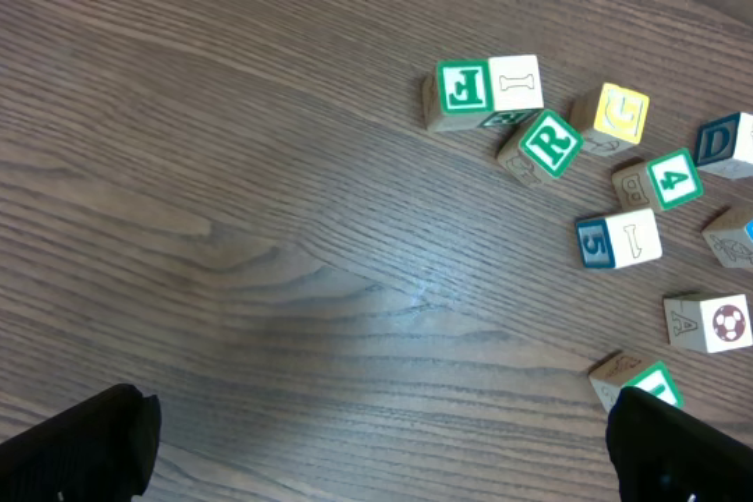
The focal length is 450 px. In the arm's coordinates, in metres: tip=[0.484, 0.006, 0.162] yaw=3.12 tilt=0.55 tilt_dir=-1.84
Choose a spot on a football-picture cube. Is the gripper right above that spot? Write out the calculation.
Football-picture cube: pixel (727, 322)
Where the gripper would land: (320, 331)
Gap right in the image ≈ 0.234 m
Gap up in the image ≈ 0.007 m
Image right, in the arm's axes = (cos(yaw), sin(yaw)) = (cos(3.12), sin(3.12)) = (-1.000, 0.022)
Image up, in the arm's axes = (-sin(yaw), cos(yaw)) = (-0.022, -1.000)
Move = gap right · image right + gap up · image up = 0.234 · (-1.000, 0.022) + 0.007 · (-0.022, -1.000) = (-0.234, -0.002) m
Goal = tip + move = (0.484, 0.006) + (-0.234, -0.002) = (0.250, 0.004) m
Length of the move = √((-0.234)² + (-0.002)²) = 0.234 m
Lined up (within 0.02 m)? 0.234 ≥ 0.02, so no
